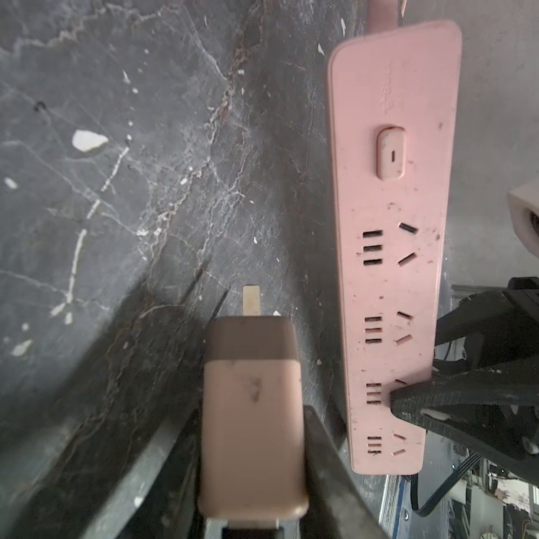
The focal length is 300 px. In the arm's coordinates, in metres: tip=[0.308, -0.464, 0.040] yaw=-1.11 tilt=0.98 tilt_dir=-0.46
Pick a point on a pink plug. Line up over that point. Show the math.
Pink plug: pixel (253, 421)
Going straight down, the gripper lands at: (205, 408)
Error right in the image ~ -0.017 m (measured parallel to the ground, though from here the point appears right of the landing spot)
Error up in the image ~ 0.012 m (measured parallel to the ground, though from here the point appears below the landing spot)
Image right, in the arm's axes = (cos(yaw), sin(yaw)) = (cos(-1.11), sin(-1.11)) = (0.445, -0.896)
Image up, in the arm's axes = (-sin(yaw), cos(yaw)) = (0.896, 0.445)
Move = error right * image right + error up * image up = -0.017 * (0.445, -0.896) + 0.012 * (0.896, 0.445) = (0.003, 0.021) m
New position = tip + move = (0.308, -0.464) + (0.003, 0.021) = (0.311, -0.443) m
Distance to move = sqrt(0.003**2 + 0.021**2) = 0.021 m
Already lined up (within 0.02 m)? 0.021 >= 0.02, so no
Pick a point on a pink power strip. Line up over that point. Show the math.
Pink power strip: pixel (392, 280)
Going straight down, the gripper lands at: (205, 408)
Error right in the image ~ 0.064 m
Error up in the image ~ 0.043 m
Image right, in the arm's axes = (cos(yaw), sin(yaw)) = (cos(-1.11), sin(-1.11)) = (0.445, -0.896)
Image up, in the arm's axes = (-sin(yaw), cos(yaw)) = (0.896, 0.445)
Move = error right * image right + error up * image up = 0.064 * (0.445, -0.896) + 0.043 * (0.896, 0.445) = (0.067, -0.038) m
New position = tip + move = (0.308, -0.464) + (0.067, -0.038) = (0.375, -0.502) m
Distance to move = sqrt(0.067**2 + (-0.038)**2) = 0.077 m
Already lined up (within 0.02 m)? 0.077 >= 0.02, so no
